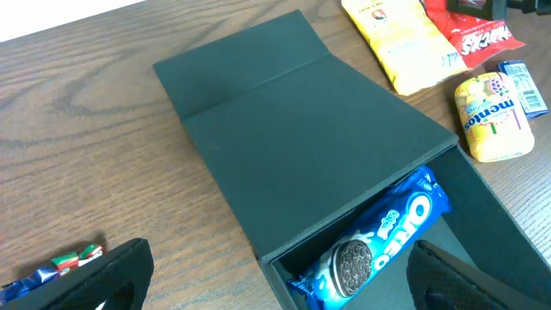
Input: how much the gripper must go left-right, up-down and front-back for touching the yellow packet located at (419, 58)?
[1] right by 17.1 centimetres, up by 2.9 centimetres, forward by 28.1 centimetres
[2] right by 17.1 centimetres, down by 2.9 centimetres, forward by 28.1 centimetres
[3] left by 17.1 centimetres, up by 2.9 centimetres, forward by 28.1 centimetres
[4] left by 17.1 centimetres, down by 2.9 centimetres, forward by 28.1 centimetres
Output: 1
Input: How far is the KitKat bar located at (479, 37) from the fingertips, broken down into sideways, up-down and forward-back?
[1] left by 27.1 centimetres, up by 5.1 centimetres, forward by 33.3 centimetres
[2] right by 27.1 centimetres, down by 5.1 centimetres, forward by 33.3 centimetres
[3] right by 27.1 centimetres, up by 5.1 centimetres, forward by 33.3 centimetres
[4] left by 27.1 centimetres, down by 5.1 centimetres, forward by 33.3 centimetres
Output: 3
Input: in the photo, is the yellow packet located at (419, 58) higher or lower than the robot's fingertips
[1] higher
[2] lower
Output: 1
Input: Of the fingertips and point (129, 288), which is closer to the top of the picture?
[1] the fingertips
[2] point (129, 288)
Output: 1
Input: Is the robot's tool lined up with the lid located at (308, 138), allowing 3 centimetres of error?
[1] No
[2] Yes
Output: 1
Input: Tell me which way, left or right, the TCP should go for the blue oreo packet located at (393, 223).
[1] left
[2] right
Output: 2
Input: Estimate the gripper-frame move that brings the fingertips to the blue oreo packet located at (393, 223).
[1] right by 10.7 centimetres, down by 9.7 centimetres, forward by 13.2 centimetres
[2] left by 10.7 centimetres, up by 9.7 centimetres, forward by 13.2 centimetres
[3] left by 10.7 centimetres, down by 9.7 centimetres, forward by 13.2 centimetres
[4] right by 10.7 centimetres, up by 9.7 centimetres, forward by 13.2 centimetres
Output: 1
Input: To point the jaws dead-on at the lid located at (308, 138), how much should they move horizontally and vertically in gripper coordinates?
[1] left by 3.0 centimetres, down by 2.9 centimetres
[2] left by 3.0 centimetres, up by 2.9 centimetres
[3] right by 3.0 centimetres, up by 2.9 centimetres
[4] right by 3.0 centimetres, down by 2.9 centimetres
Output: 4
